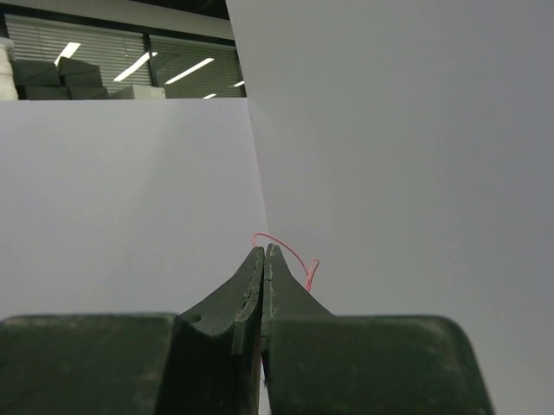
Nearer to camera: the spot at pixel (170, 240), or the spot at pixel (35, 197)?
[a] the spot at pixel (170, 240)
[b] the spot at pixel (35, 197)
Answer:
b
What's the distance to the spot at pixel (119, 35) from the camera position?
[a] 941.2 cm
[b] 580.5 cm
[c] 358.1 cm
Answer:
c
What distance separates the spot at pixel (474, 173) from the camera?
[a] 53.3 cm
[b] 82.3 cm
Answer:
a
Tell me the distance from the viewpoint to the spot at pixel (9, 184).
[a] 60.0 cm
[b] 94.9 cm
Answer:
a
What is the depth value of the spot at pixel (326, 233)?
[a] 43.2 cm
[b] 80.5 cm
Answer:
b
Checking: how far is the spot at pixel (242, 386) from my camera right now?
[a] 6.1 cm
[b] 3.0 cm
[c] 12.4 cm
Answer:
a
